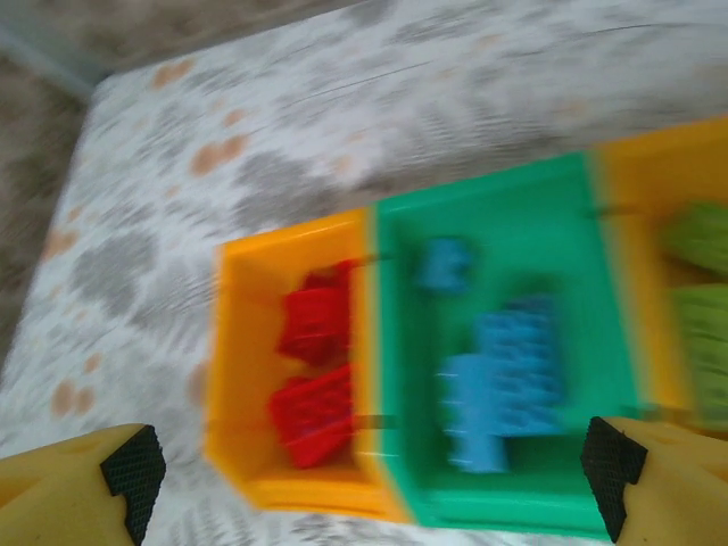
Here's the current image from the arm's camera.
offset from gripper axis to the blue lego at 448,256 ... 0.05 m right / 0.04 m down.
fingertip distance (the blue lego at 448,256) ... 0.20 m.
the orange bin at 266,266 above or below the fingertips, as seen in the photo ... Above.
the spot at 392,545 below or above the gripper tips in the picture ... Below.
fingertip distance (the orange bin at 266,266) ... 0.25 m.
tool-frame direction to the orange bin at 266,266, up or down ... Down.
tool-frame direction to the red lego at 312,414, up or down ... Down.
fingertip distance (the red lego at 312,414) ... 0.19 m.
